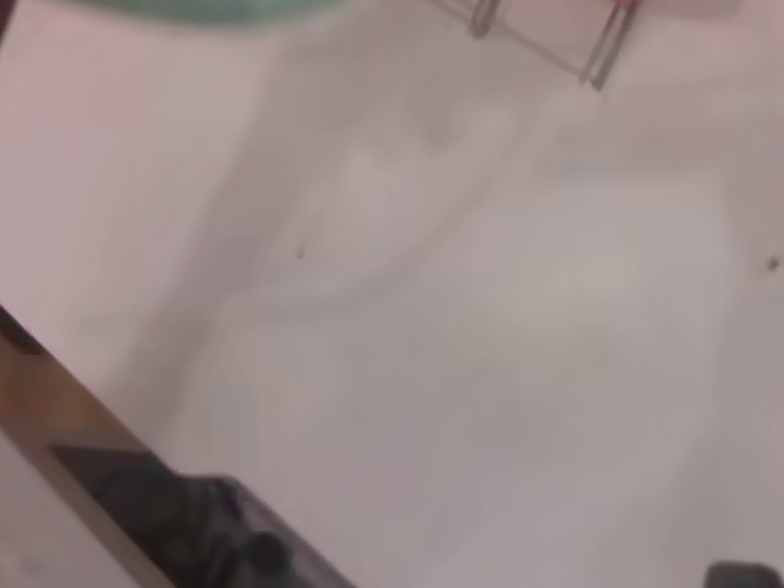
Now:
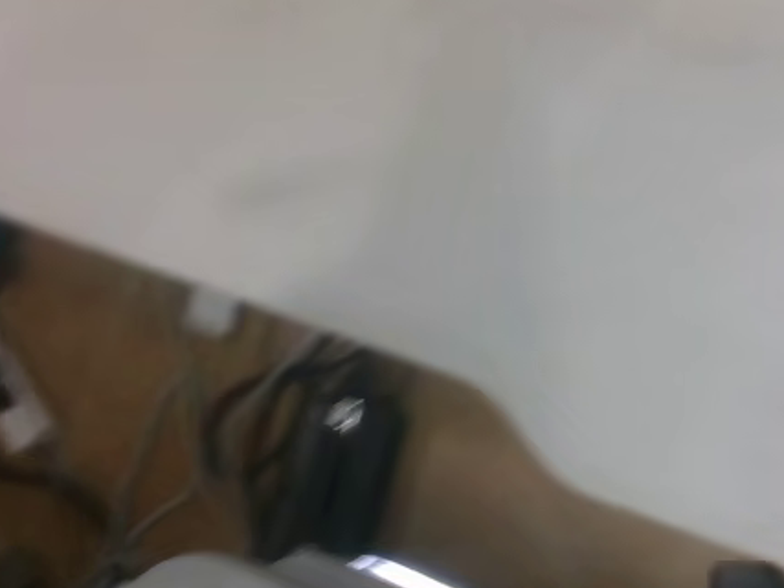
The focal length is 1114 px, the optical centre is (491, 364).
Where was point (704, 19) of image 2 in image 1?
out of view
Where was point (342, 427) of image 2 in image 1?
hidden
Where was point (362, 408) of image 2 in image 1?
hidden
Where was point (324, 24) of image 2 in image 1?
[567, 447]
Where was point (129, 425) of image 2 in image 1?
hidden
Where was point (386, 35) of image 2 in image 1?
[618, 476]
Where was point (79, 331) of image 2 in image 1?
hidden
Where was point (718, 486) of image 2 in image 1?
out of view
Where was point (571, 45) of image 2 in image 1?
out of view
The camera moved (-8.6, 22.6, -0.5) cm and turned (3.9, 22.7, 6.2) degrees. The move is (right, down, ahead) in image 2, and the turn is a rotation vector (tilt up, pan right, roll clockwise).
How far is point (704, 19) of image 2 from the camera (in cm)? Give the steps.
Match in image 1: out of view, so can't triangulate
Depth by eye ≈ 43.6 cm
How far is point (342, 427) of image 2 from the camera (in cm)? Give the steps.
Match in image 1: hidden, so can't triangulate
Depth by eye ≈ 140.1 cm
